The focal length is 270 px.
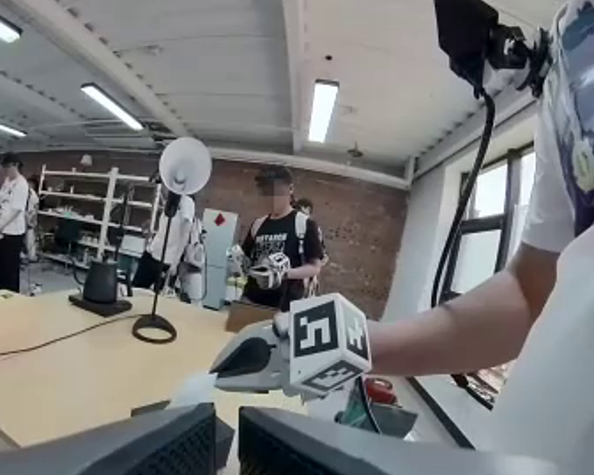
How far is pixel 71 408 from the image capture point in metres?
0.28

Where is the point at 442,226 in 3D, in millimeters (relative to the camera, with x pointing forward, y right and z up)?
(3264, 1786, 161)

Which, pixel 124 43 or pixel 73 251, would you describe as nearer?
pixel 124 43

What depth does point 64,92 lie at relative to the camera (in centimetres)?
280.4

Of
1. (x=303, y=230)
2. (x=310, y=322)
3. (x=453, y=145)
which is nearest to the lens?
(x=310, y=322)

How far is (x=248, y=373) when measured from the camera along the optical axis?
289 millimetres

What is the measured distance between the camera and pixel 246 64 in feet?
8.23

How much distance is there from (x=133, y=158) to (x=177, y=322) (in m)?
4.72

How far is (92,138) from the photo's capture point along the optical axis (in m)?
4.05

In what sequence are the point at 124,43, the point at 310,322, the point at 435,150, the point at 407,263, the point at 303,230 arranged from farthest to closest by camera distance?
the point at 407,263, the point at 435,150, the point at 124,43, the point at 303,230, the point at 310,322

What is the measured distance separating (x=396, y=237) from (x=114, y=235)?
184.77 inches

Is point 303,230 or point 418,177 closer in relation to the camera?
point 303,230

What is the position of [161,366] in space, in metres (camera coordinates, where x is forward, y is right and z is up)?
(0.535, -0.317, -0.312)

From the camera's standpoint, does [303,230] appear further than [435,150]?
No

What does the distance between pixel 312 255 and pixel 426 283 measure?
232.5cm

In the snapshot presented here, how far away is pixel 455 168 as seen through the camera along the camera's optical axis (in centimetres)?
327.7

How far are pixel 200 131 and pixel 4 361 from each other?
4.55 m

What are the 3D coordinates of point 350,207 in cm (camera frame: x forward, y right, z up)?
(436.9, 85.5, 47.9)

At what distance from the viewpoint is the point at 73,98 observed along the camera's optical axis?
299.8 cm

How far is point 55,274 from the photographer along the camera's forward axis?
3090mm

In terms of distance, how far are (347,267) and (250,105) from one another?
2754 mm

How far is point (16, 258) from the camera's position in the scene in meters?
1.83

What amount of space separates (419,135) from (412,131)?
0.349 feet
